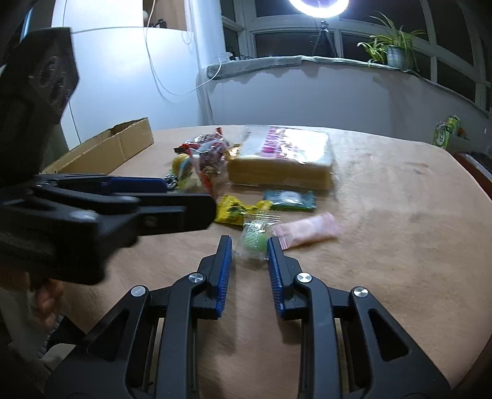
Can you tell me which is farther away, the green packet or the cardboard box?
cardboard box
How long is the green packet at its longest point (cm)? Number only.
4.4
